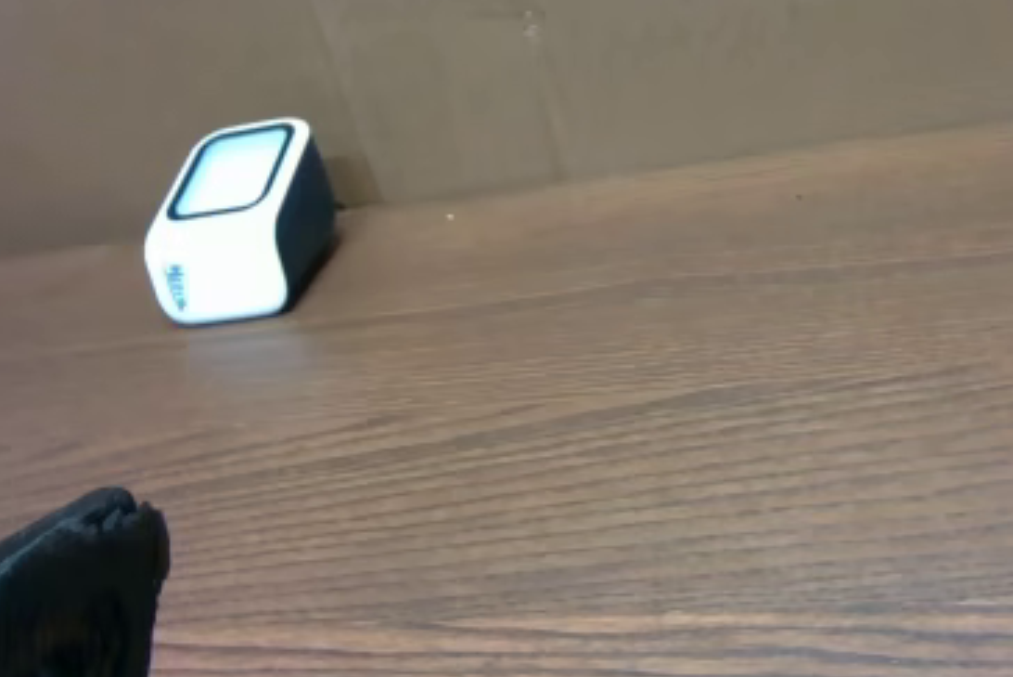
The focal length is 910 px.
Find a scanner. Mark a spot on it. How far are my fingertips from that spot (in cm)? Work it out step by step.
Where the fingertips would meet: pixel (624, 540), depth: about 9.5 cm
Scanner: pixel (240, 227), depth: about 54.7 cm
Ahead = object depth - fingertip depth = 54.7 - 9.5 = 45.2 cm
Right of the fingertips: about -23.4 cm
Down from the fingertips: about -2.3 cm
Distance = sqrt(ahead^2 + right^2 + down^2) = sqrt(45.2^2 + (-23.4)^2 + (-2.3)^2) = 50.9 cm
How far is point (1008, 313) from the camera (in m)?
0.413
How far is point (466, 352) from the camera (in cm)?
48.0
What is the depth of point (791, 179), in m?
0.582
